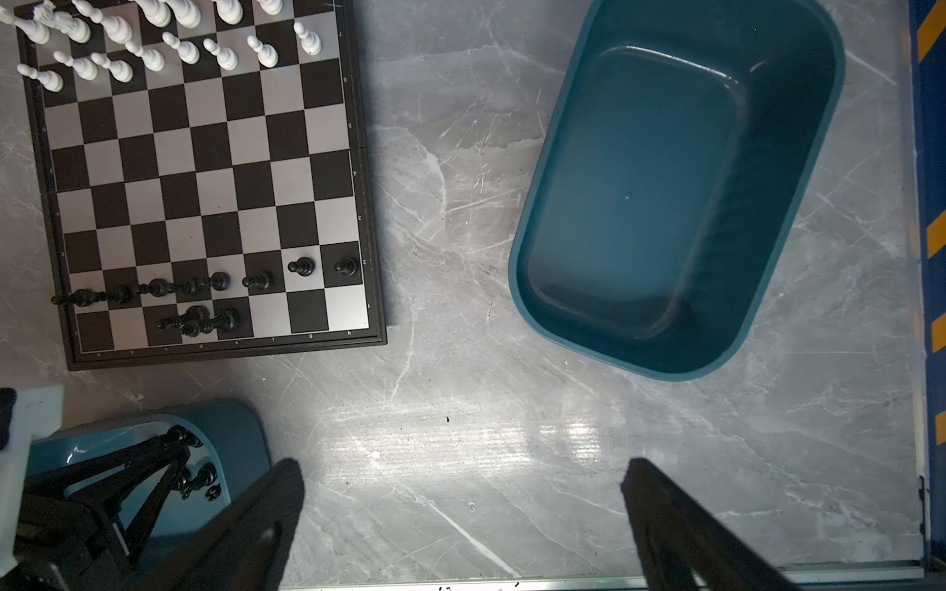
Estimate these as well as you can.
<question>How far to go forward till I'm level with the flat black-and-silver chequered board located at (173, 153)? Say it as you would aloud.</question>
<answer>two hundred fifty-six millimetres</answer>
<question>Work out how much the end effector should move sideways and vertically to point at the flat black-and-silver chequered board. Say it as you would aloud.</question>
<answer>two hundred fifty-four millimetres left, fifty-three millimetres up</answer>
